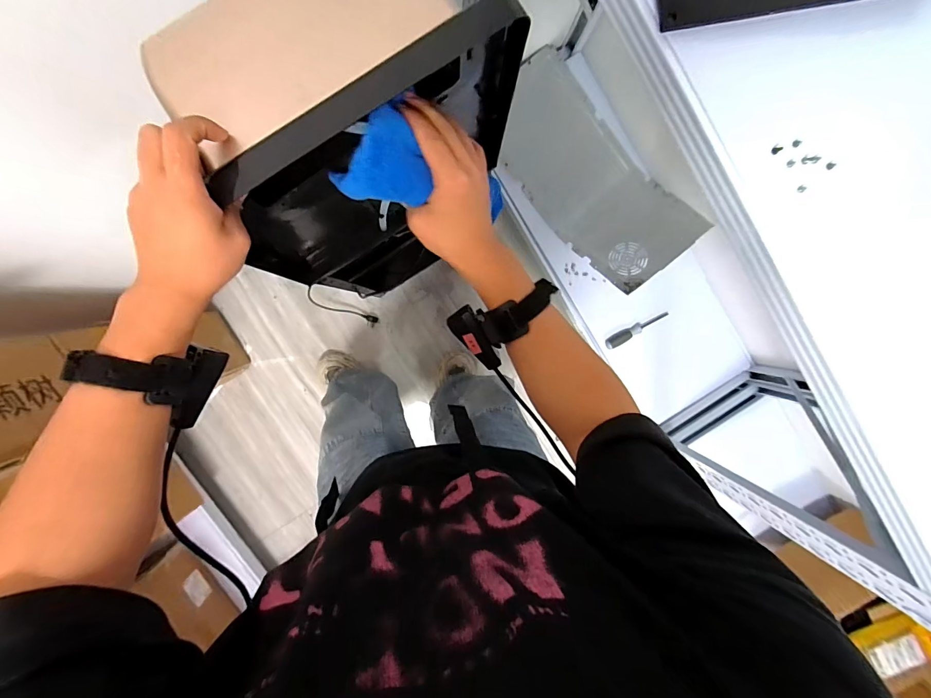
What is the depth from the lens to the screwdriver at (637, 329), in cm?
122.3
